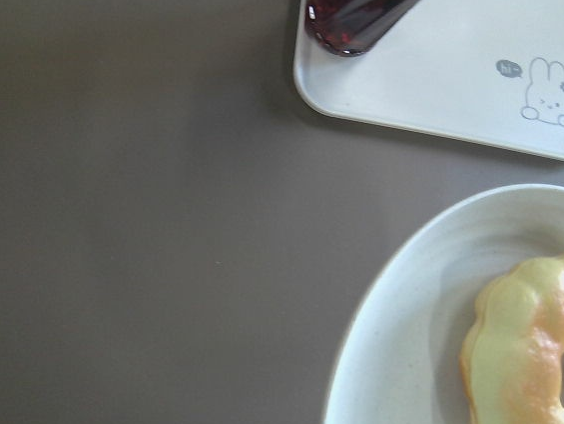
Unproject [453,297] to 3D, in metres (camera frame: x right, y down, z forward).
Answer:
(0.069, 0.034, 0.185)

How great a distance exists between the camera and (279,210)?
344 millimetres

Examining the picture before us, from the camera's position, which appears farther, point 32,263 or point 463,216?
point 32,263

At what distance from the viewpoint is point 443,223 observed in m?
0.179

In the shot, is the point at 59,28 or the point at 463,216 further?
the point at 59,28

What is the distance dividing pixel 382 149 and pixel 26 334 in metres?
0.285

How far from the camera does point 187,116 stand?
0.335 m

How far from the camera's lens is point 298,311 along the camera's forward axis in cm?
33.8

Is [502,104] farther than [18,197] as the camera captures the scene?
Yes

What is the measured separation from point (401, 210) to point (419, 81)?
11.1 centimetres

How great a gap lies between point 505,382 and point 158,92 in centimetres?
27.8

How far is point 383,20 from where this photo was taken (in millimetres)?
317

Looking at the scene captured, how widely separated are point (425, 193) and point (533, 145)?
11.9 centimetres

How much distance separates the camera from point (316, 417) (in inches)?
13.07

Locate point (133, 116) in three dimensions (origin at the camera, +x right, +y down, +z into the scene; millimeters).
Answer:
(-103, -66, 325)

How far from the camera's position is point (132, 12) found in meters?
0.334

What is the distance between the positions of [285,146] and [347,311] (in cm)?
13.3

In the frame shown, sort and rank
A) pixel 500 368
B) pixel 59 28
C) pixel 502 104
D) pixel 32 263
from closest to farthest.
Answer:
pixel 500 368 → pixel 32 263 → pixel 59 28 → pixel 502 104

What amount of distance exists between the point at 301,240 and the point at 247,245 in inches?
1.64

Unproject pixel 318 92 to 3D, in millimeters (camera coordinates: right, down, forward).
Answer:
(29, -93, 362)

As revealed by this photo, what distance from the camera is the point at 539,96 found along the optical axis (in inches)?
16.56

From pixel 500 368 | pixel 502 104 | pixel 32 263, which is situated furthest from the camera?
pixel 502 104

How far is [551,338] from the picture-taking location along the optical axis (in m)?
0.169
